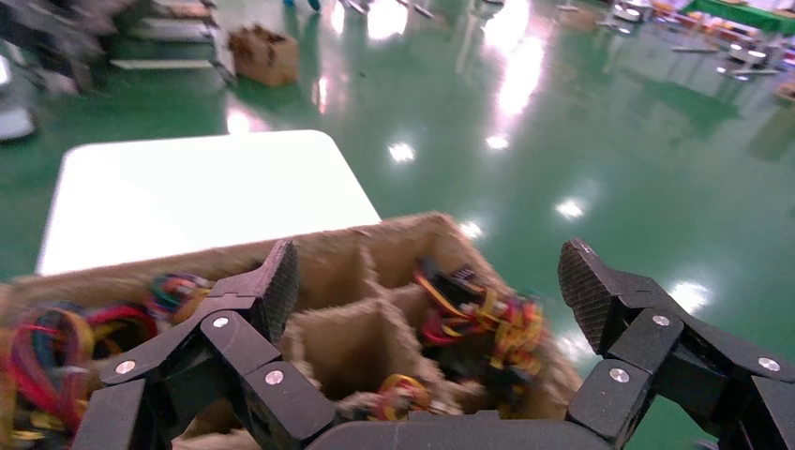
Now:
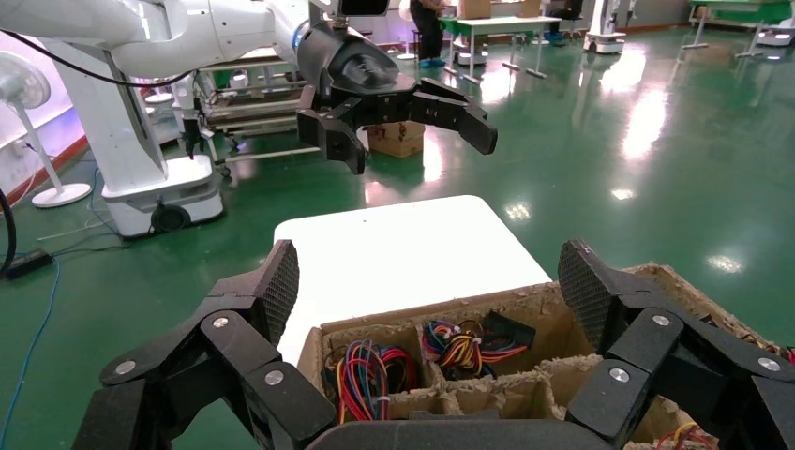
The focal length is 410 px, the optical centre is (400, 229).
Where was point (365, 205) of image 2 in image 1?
[221, 133]
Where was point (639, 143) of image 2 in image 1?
[514, 97]
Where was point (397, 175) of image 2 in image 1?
[265, 104]
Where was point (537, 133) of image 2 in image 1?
[419, 75]
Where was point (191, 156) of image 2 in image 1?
out of view
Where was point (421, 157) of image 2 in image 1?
[294, 88]
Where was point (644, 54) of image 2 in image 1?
[528, 9]
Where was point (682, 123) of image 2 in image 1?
[549, 80]
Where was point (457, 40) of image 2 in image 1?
out of view
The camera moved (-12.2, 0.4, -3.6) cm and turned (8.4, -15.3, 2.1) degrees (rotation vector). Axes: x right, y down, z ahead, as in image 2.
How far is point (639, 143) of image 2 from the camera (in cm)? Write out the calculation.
In image 1: (514, 97)
Lens distortion: small
With the camera's turn undone = (514, 97) rotated by (-8.4, 15.3, -2.1) degrees = (633, 143)
Shift in x = 633 − 639 = -6 px, too small to triangulate
Depth ≈ 319.0 cm
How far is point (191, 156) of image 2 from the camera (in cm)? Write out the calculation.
In image 1: out of view, so can't triangulate
Depth ≈ 208.7 cm
